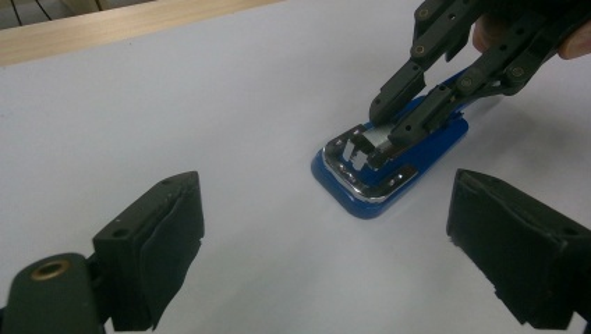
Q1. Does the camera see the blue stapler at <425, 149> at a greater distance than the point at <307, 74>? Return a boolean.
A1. False

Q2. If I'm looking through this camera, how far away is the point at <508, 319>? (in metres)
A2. Somewhere near 0.164 m.

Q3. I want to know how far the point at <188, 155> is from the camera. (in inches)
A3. That's 8.1 in.

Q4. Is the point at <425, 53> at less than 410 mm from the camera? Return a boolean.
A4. True

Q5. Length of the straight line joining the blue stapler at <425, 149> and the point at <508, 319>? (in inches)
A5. They're about 4.4 in apart.

